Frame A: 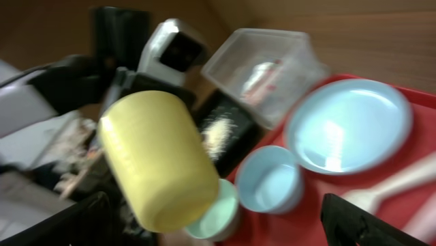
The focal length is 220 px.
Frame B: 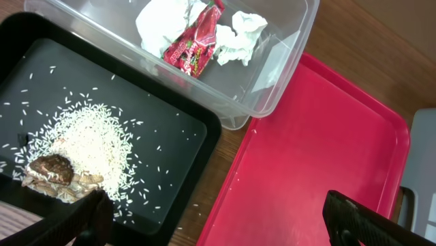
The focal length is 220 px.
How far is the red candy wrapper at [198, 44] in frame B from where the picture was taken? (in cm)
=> Around 30 cm.
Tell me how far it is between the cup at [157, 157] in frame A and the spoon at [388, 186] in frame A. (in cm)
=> Around 29 cm.
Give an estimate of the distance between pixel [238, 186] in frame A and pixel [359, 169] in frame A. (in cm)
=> Around 19 cm.
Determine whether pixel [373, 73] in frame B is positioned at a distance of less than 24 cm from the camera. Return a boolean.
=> False
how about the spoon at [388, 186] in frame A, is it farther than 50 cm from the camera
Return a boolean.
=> False
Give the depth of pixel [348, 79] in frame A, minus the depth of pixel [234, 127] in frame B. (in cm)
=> 8 cm.
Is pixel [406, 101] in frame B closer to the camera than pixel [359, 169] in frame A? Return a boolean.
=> False
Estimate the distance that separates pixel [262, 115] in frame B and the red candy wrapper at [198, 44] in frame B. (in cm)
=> Around 14 cm.
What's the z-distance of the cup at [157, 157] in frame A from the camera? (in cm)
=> Around 14 cm.
